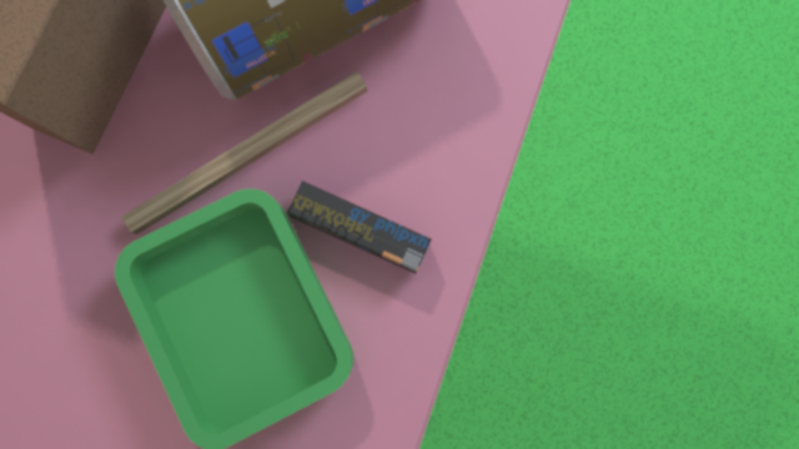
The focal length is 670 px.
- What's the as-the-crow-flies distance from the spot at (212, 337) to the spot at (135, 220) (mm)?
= 64
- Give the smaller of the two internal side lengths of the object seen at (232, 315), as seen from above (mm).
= 63
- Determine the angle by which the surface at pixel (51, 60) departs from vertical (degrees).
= 0
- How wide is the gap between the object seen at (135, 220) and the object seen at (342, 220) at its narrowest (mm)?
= 24
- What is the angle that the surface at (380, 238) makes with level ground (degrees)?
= 0
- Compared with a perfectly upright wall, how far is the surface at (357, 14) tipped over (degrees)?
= 16
